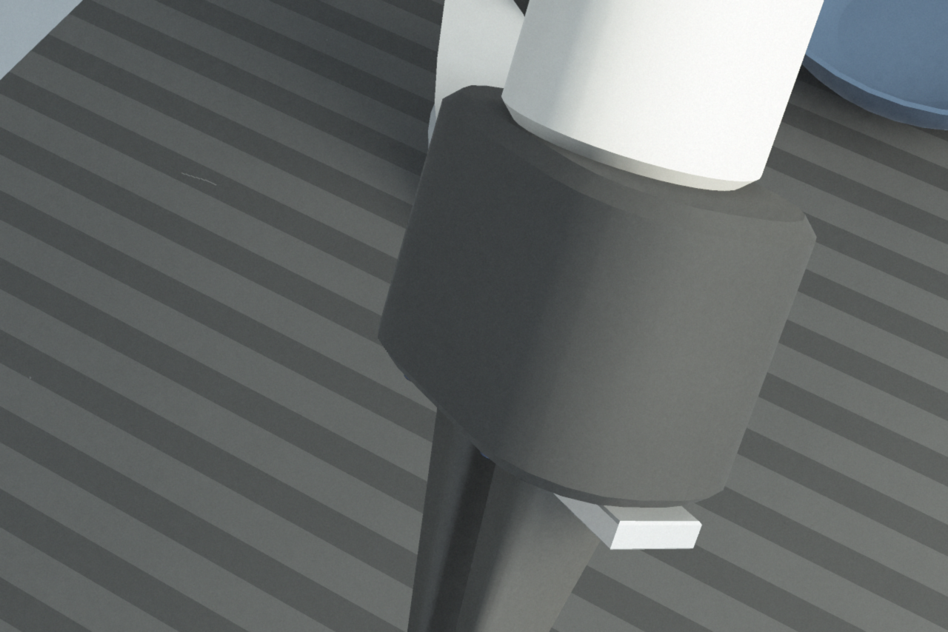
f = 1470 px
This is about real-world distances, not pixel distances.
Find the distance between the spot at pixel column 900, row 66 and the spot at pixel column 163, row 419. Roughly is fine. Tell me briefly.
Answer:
389 mm
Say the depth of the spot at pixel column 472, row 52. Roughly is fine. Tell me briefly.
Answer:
Close to 558 mm.
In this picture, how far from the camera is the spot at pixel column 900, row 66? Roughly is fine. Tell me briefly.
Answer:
Around 711 mm.
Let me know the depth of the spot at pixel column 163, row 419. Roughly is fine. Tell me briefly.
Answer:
Roughly 595 mm from the viewpoint.
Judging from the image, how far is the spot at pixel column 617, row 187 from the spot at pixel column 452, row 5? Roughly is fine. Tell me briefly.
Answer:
317 mm or so.
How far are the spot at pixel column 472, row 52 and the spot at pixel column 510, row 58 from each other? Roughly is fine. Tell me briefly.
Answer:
Just about 15 mm.
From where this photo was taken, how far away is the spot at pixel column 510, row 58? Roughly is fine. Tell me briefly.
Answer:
Depth: 556 mm.
